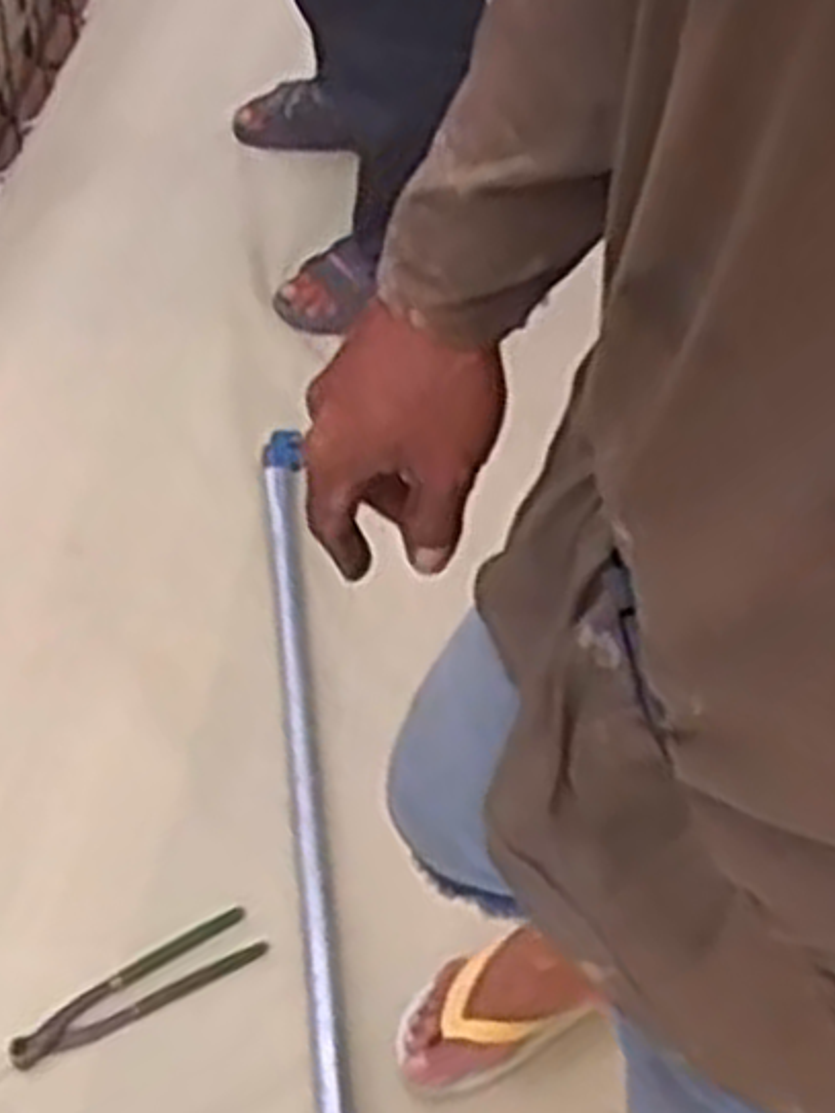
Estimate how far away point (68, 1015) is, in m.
1.416
